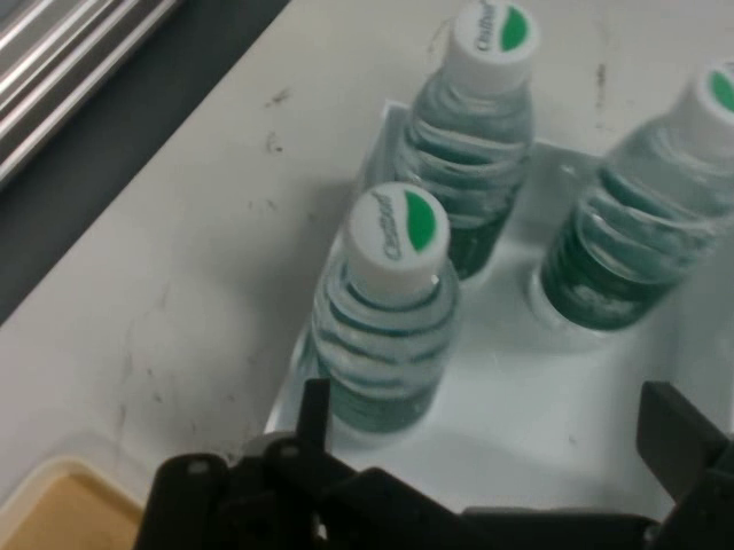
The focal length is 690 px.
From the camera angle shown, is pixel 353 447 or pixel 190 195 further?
pixel 190 195

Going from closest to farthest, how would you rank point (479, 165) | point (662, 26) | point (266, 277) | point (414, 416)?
point (479, 165), point (414, 416), point (266, 277), point (662, 26)

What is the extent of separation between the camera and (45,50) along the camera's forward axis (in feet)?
1.71

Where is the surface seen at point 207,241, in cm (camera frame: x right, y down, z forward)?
(-9.6, -2.0, 41.5)

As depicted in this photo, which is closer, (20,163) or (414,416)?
(414,416)

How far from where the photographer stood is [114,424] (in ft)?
1.21

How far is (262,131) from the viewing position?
17.63 inches

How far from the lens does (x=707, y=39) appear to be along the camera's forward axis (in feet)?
1.60

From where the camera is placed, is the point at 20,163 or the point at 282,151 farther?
the point at 20,163

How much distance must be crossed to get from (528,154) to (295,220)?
0.17 m

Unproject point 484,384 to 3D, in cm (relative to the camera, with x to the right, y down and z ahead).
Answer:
(6.4, 6.1, 38.1)

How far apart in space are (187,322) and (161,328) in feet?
0.05

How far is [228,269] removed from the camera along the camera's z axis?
0.41 meters

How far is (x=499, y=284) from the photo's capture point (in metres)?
0.41

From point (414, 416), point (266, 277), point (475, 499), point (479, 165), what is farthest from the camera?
point (266, 277)

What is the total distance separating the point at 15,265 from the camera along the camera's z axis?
1.877ft

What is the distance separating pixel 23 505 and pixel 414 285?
0.25 m

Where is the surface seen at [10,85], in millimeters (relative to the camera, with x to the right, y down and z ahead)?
(-255, -136, 501)

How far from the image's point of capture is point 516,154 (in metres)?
0.28

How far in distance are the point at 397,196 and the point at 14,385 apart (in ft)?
0.89

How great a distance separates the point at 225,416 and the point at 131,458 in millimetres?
51

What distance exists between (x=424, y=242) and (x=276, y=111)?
0.27m

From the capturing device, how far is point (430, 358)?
272 mm
